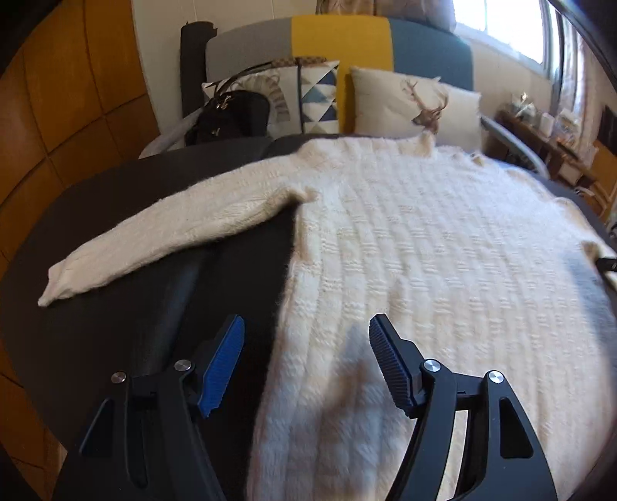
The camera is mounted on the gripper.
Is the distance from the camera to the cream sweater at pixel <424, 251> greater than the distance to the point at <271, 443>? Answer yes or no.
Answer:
Yes.
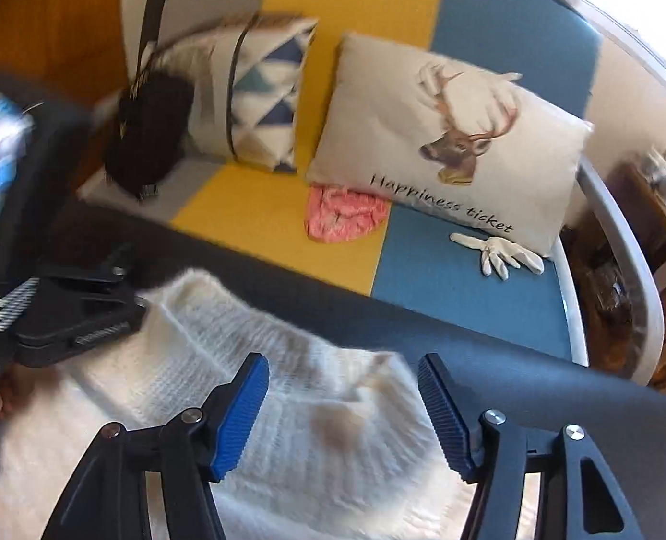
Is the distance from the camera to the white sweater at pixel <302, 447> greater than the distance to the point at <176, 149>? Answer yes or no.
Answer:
No.
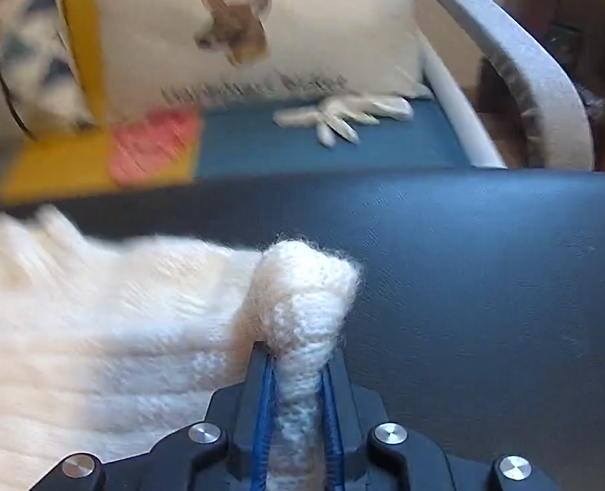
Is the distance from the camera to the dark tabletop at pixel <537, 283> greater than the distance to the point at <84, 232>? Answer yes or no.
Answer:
No.
